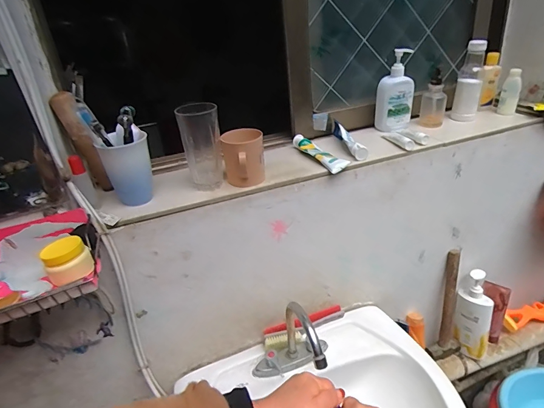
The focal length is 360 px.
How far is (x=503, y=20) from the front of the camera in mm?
999

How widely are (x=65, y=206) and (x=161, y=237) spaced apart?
6.52 inches

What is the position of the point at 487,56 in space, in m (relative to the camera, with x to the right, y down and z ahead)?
(0.578, -0.396, 0.952)

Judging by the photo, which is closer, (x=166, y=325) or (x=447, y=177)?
(x=166, y=325)

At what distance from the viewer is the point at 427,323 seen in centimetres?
105.1

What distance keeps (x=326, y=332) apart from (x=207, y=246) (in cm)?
37.7

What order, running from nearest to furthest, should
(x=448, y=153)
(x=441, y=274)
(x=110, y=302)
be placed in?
(x=110, y=302), (x=448, y=153), (x=441, y=274)

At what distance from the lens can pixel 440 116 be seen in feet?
3.043

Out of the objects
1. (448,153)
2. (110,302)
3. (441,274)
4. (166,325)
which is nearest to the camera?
(110,302)

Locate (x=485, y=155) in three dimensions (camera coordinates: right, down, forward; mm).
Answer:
(540, -124, 899)

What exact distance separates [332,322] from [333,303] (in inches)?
1.78

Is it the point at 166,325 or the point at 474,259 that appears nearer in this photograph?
the point at 166,325

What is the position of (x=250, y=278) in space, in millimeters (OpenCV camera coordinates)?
(-46, 160, 766)

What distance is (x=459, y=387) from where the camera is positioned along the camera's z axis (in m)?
1.250

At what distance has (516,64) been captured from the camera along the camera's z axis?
992mm

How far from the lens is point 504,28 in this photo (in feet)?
3.298

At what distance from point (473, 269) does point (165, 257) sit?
0.877 m

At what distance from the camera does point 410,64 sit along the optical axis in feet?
3.114

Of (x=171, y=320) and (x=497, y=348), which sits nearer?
(x=171, y=320)

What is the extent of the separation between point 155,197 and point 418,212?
62.2cm

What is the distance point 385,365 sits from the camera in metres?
0.812

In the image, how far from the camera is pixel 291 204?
730 mm

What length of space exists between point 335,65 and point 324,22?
10.5cm
